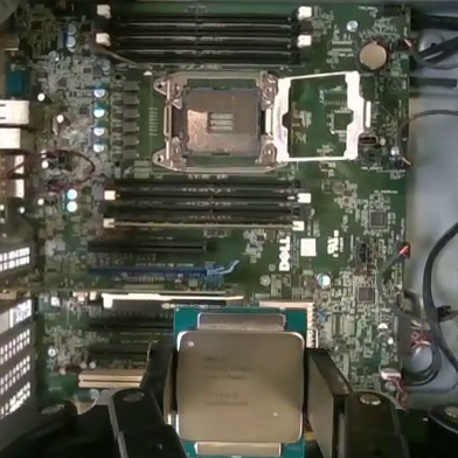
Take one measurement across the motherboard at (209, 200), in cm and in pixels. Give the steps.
True size ≈ 28.3 cm
Edges: (34, 202), (405, 198)
Size in pixels = √((405 − 34)² + (202 − 198)²) = 371 px
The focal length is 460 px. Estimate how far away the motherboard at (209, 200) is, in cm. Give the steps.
Depth = focal length × true size / size in pixels = 460 × 28.3 / 371 = 35.1 cm
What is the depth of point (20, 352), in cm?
33.4
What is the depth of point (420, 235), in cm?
37.3
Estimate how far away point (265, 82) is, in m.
0.35
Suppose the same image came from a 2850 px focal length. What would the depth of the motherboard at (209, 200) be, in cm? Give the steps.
Depth = focal length × true size / size in pixels = 2850 × 28.3 / 371 = 217.4 cm
